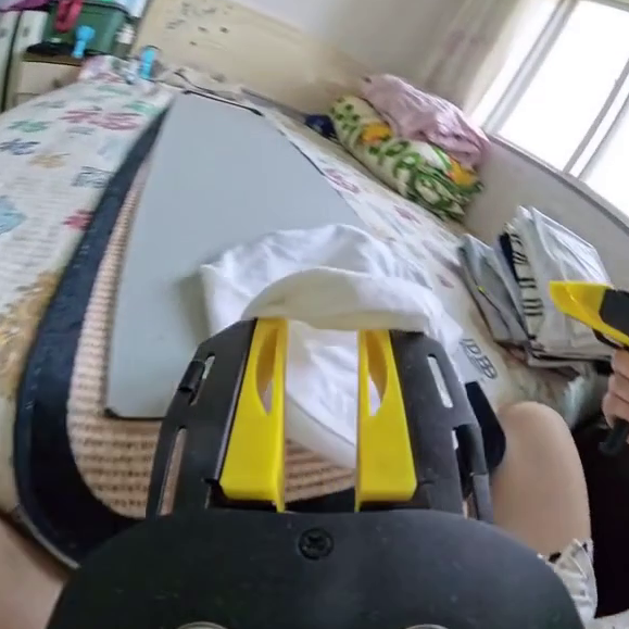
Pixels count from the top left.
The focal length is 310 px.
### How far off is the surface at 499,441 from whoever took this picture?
401 millimeters

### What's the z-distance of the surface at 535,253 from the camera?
687 millimeters

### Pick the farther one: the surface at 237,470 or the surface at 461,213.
The surface at 461,213

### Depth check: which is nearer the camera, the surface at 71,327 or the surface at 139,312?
The surface at 71,327

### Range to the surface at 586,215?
1210 millimeters

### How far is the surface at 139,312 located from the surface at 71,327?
69 millimeters

